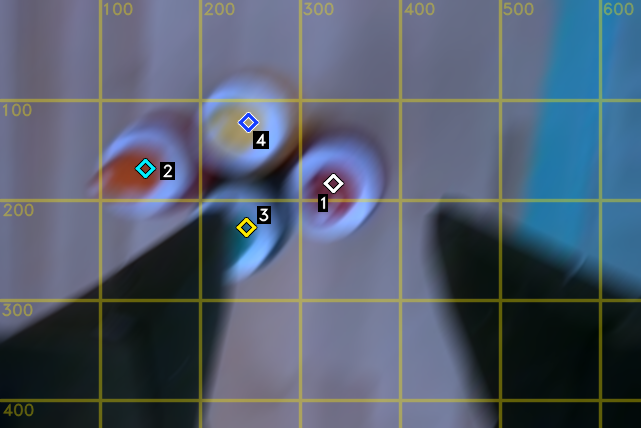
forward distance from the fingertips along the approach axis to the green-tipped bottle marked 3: 4.2cm.
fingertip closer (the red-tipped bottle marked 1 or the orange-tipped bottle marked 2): The red-tipped bottle.
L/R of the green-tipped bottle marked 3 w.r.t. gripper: Left.
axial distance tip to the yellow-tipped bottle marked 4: 4.7cm.
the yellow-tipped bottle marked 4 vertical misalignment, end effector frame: 0.9cm up.
